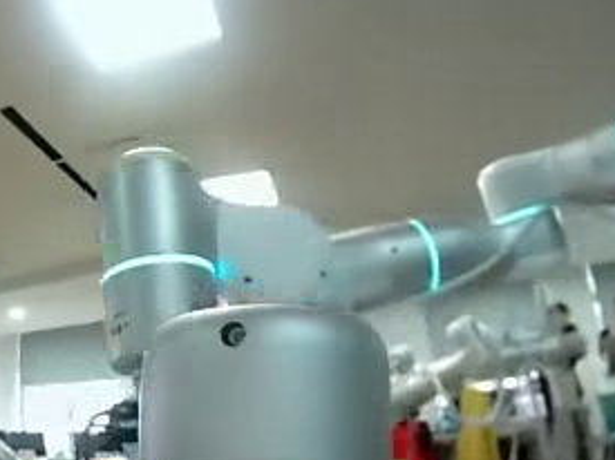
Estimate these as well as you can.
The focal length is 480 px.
From the camera's viewpoint, is the spot at pixel (182, 193) closer in than the spot at pixel (358, 253)?
A: No
B: Yes
Answer: B
Determine whether the spot at pixel (573, 115) or the spot at pixel (97, 5) is closer to the camera.
A: the spot at pixel (97, 5)
B: the spot at pixel (573, 115)
Answer: A
what's the gap in depth from the spot at pixel (21, 157) to the spot at pixel (32, 345)
A: 3.7 ft
B: 7.8 ft
Answer: B
Need depth of the spot at pixel (238, 231) from the camera.
A: 1.3 ft
B: 0.9 ft
Answer: A
In the actual world, the spot at pixel (182, 193) is how far from the spot at pixel (97, 5)?
A: 5.5 ft
B: 8.5 ft
Answer: A
